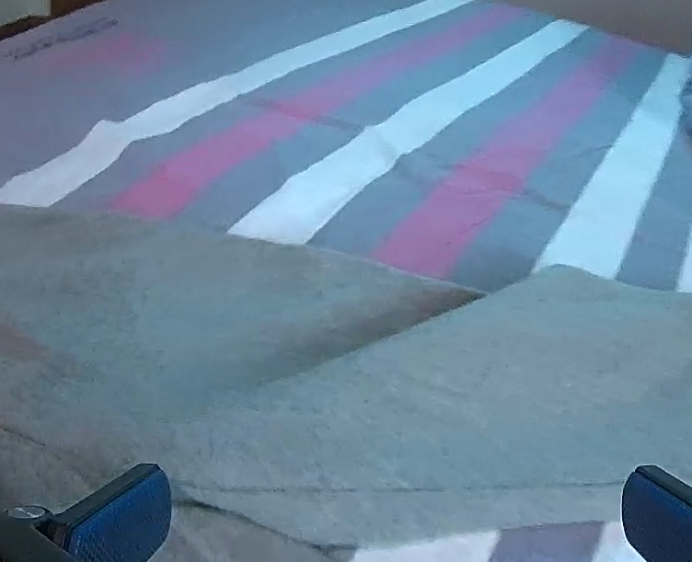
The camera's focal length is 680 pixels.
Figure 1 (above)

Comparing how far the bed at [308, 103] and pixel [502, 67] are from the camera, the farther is pixel [502, 67].
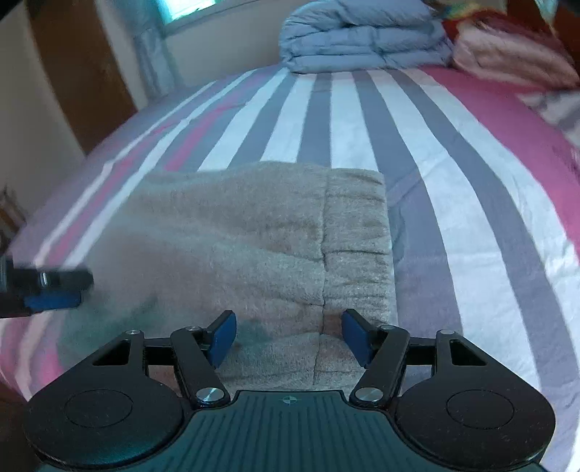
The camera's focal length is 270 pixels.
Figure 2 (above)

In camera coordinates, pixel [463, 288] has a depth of 16.7 cm.
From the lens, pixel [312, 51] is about 67.6 cm away.
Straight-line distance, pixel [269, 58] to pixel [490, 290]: 174.3 cm.
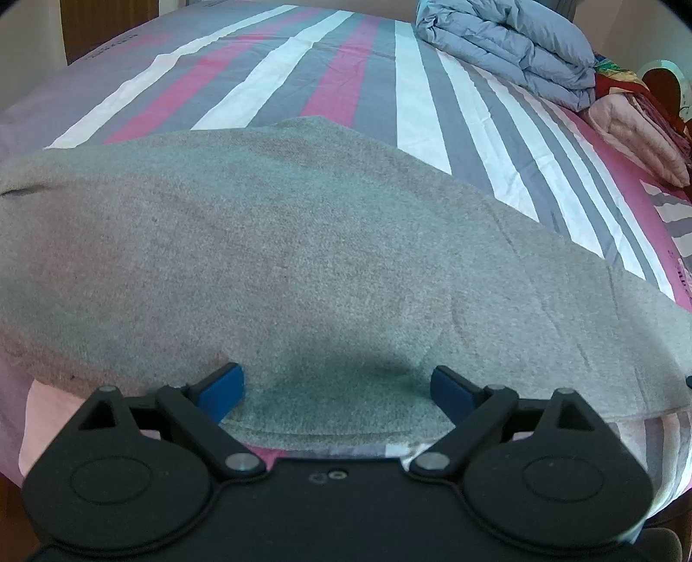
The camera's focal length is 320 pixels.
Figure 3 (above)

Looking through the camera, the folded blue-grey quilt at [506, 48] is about 57.8 cm away.
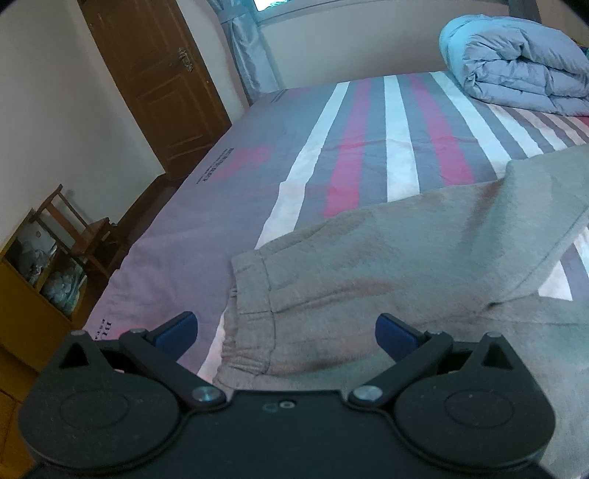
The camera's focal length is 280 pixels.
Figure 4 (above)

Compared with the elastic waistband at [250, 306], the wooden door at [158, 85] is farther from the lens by 125.6 cm.
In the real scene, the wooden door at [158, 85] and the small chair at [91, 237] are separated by 119.8 cm, point to point.
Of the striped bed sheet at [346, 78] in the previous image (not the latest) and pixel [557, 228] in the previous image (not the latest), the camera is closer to pixel [557, 228] in the previous image (not the latest).
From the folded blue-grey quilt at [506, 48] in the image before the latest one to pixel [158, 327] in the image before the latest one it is 96.0 cm.
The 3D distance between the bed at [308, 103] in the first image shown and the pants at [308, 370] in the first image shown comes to 42.5 cm.
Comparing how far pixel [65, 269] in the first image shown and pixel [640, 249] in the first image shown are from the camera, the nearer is pixel [65, 269] in the first image shown.
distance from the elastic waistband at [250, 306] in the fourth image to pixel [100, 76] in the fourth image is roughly 238.9 cm
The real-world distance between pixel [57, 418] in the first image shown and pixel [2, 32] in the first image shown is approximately 240.4 cm.
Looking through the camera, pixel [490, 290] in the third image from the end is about 15.9 cm away.
